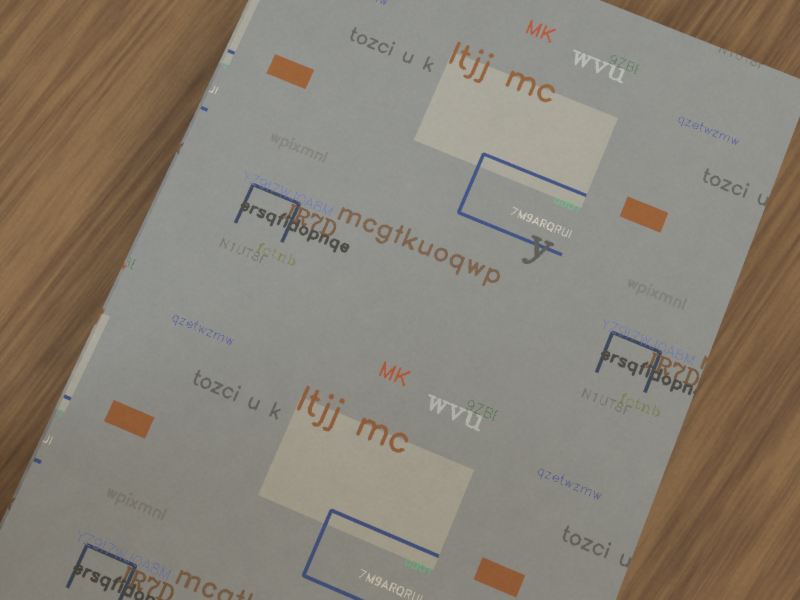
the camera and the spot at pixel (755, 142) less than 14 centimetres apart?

Nope

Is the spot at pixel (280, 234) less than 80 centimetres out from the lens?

Yep

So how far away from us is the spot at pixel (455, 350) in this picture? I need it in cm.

32.9

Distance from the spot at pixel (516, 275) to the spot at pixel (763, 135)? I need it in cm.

7.0

